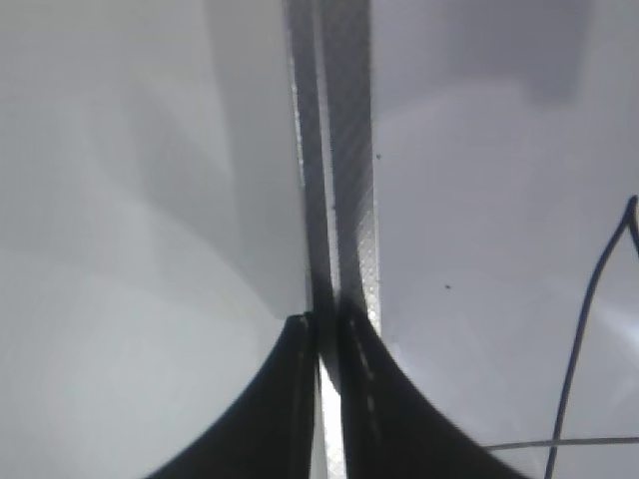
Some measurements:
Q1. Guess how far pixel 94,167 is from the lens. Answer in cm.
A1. 13.2 centimeters

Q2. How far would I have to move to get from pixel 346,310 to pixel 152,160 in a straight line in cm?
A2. 6.6 centimeters

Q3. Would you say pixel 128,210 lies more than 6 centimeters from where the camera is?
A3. yes

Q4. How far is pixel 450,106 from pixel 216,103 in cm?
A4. 6.2 centimeters

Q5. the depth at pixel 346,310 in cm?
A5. 13.1 centimeters

